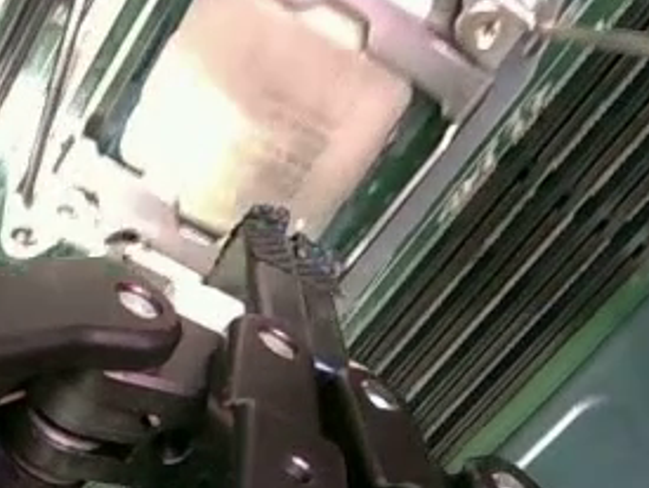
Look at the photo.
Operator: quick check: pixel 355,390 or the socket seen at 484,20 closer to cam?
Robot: Pixel 355,390
